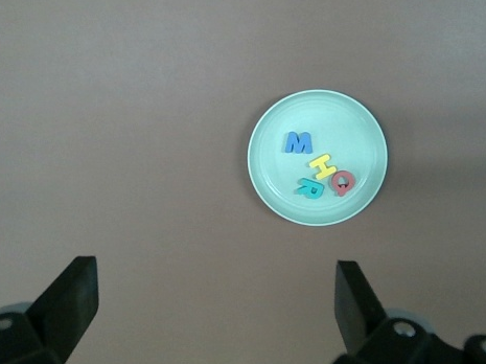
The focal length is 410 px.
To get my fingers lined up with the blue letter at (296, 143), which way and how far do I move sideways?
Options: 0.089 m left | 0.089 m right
0.089 m right
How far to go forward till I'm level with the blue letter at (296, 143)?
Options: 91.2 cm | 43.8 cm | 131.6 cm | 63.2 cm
43.8 cm
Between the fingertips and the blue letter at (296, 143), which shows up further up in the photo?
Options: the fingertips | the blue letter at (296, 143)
the blue letter at (296, 143)
